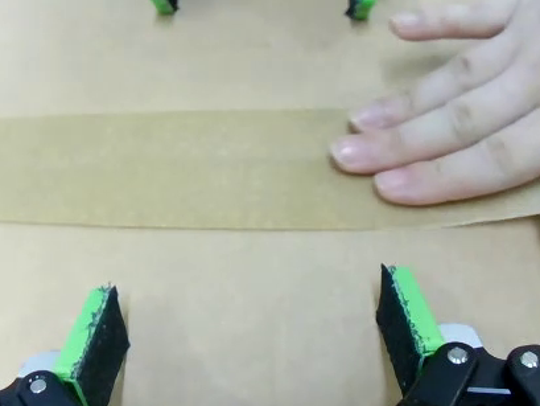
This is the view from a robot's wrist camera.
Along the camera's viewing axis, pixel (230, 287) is 6.2 inches out.
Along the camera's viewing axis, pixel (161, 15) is 8.3 inches out.
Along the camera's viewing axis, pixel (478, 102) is 6.2 inches out.
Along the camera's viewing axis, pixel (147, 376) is 5.6 inches out.
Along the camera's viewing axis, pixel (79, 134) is 7.2 inches out.
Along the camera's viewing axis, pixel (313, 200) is 6.8 inches out.
